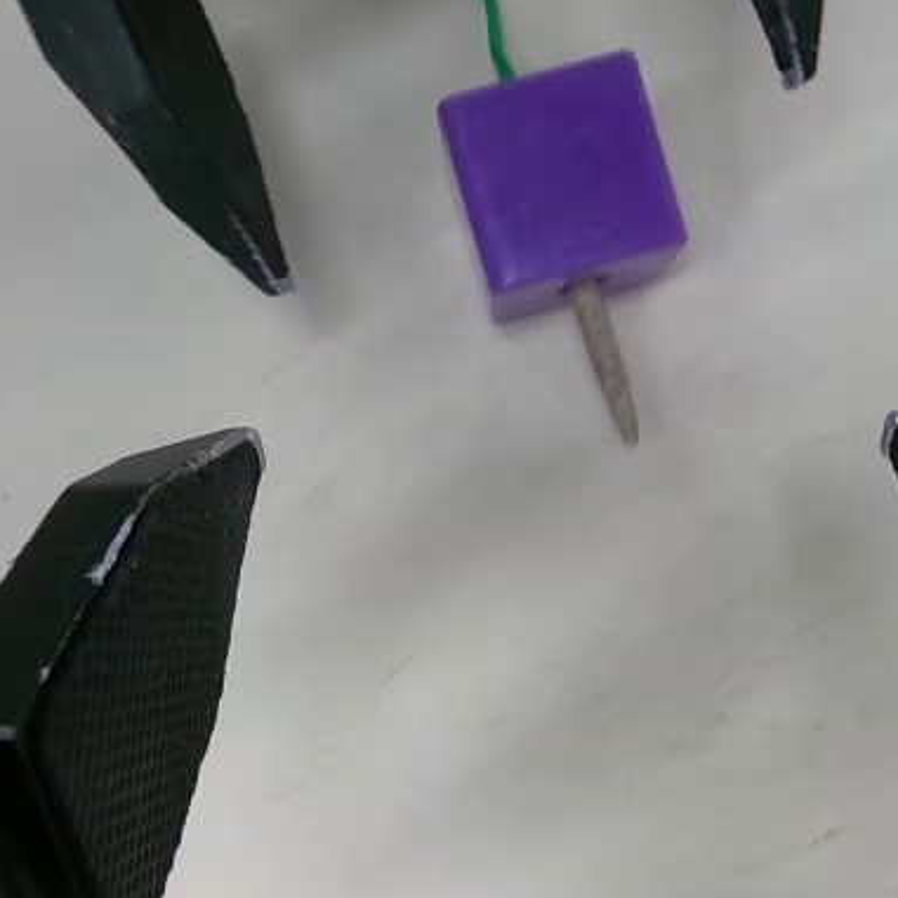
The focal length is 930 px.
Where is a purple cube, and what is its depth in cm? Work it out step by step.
Position in the image: (569, 196)
Opposite edges: (536, 75), (591, 280)
Span in pixels = sqrt((591 - 536)^2 + (280 - 75)^2) = 212 px
Physical span ≈ 3.0 cm
Distance from the camera = focal length * physical span / span in pixels = 930 * 3.0 / 212 = 13.2 cm
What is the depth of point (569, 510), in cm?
14.2
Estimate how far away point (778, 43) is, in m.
0.117
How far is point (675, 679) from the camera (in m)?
0.139
